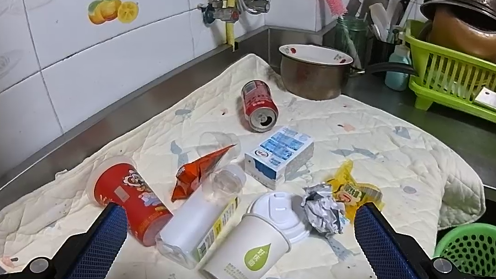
**Question:** 0.03m wide hole, the white bottle pass or not
Write 1 for yes and 0 for no.
**Answer:** 0

**Question:** For this image, determine the depth of the milk carton. Reply in plain English.
**Answer:** I'd estimate 0.431m.

**Question:** what is distance between the paper cup at (252, 254) and the red can-shaped tube at (128, 196)
Reply in plain English.
**Answer:** About 0.172m apart.

**Question:** how far is it the quilted mat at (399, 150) to the milk carton at (280, 155)
Reply in plain English.
**Answer:** Approximately 0.244m.

